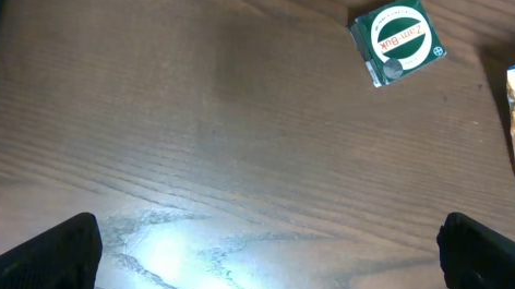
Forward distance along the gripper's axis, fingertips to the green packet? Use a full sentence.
The remaining forward travel before the fingers are even with the green packet is 23.1 centimetres.
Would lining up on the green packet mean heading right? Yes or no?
yes
